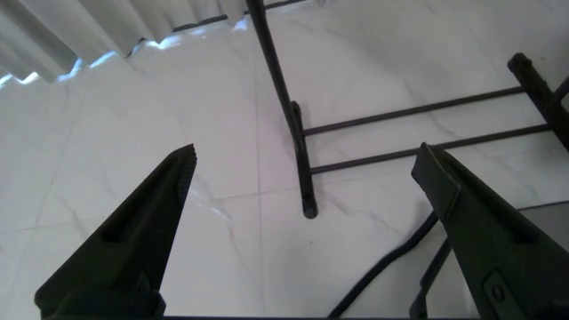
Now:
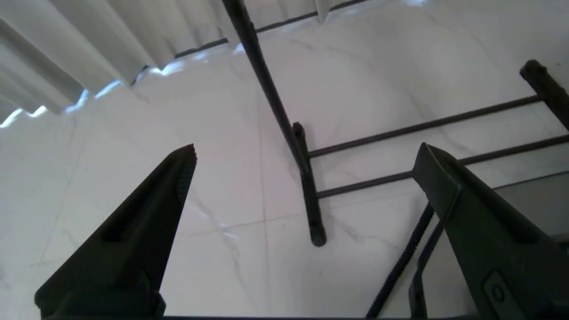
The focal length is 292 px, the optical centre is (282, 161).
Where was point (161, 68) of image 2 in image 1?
[158, 42]
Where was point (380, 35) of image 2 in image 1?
[379, 21]
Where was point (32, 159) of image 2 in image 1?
[23, 126]
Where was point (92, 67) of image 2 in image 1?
[87, 35]
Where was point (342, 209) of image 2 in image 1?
[334, 184]
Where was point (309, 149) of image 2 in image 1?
[305, 127]
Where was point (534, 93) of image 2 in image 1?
[519, 85]
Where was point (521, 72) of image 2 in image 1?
[508, 64]
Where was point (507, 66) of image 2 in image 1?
[495, 58]
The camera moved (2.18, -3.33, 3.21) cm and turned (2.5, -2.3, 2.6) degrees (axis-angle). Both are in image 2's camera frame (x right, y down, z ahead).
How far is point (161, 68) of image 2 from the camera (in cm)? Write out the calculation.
Match in image 1: (158, 42)
Lens distortion: small
Corrected for the turn = (158, 42) rotated by (-2.5, 2.3, -2.6) degrees = (169, 64)
Disparity in x = 169 − 161 = 8 px, too small to triangulate
Depth by eye ≈ 129.1 cm
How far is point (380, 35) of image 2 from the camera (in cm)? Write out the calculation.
Match in image 1: (379, 21)
Lens distortion: small
Corrected for the turn = (379, 21) rotated by (-2.5, 2.3, -2.6) degrees = (384, 30)
Disparity in y = 30 − 35 = -5 px, too small to triangulate
Depth by eye ≈ 109.3 cm
